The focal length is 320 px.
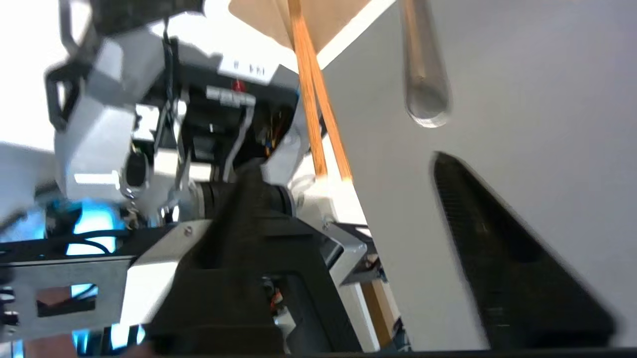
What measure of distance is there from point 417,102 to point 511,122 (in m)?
0.056

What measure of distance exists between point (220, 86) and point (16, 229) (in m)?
1.317

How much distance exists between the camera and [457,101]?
19.1 centimetres

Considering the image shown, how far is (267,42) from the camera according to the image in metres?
0.172

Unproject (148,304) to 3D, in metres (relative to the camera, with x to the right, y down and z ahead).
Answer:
(-0.225, 0.158, 0.420)

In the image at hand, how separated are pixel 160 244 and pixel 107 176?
48.3 cm

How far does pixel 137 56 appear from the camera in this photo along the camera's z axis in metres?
0.521

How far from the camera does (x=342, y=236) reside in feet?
1.790

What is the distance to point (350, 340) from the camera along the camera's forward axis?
0.402 m

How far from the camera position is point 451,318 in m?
0.170

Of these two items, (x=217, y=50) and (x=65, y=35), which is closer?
(x=217, y=50)

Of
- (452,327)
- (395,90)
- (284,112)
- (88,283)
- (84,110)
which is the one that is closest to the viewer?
(452,327)

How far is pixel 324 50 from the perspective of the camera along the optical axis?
18.7 cm

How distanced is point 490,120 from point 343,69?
12.5 centimetres

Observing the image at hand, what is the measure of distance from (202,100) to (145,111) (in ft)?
0.381

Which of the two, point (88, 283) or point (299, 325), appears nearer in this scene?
point (88, 283)

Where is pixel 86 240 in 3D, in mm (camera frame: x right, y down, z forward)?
(-261, 64, 356)

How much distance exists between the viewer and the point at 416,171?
0.200 metres

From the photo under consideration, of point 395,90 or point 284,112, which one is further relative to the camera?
point 284,112

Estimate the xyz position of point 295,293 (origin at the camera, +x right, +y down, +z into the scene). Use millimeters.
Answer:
(-34, 153, 449)

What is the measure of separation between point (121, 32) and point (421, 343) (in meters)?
0.580

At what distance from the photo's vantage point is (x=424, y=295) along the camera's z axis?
182 mm

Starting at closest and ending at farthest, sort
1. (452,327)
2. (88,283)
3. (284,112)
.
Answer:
(452,327), (88,283), (284,112)
